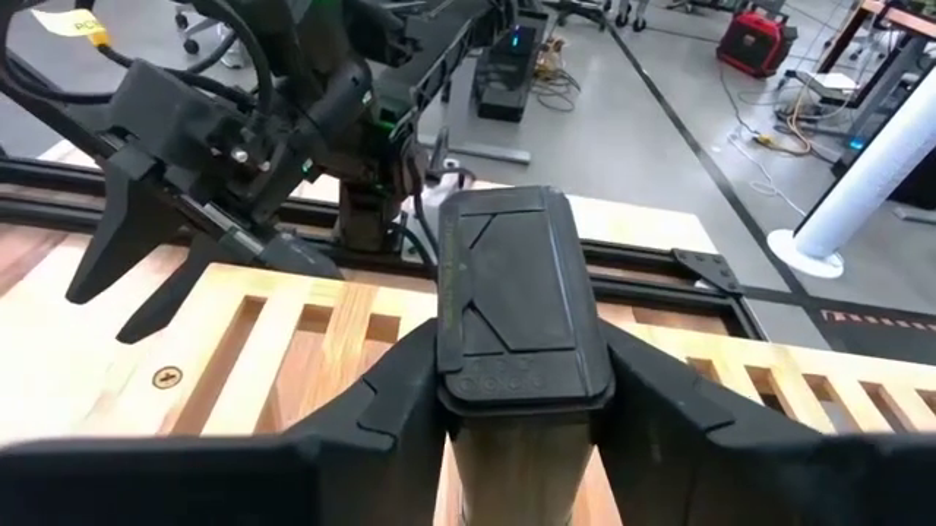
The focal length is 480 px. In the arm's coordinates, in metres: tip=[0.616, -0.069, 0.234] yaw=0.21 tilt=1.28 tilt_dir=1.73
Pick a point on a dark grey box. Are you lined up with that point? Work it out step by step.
Dark grey box: pixel (524, 311)
Spot straight below the gripper: (511, 340)
Offset right in the image ≈ -0.003 m
Offset up in the image ≈ -0.012 m, ignoring height (the point only appears above the landing spot because of the viewpoint)
Image right, in the arm's axes = (cos(yaw), sin(yaw)) = (cos(0.21), sin(0.21)) = (0.978, 0.208)
Image up, in the arm's axes = (-sin(yaw), cos(yaw)) = (-0.208, 0.978)
Move = offset right · image right + offset up · image up = -0.003 · (0.978, 0.208) + (-0.012) · (-0.208, 0.978) = (0.000, -0.012) m
Goal = tip + move = (0.616, -0.069) + (0.000, -0.012) = (0.616, -0.081) m
Length of the move = √(0.000² + (-0.012)²) = 0.012 m
Lined up (within 0.02 m)? 0.012 < 0.02, so yes
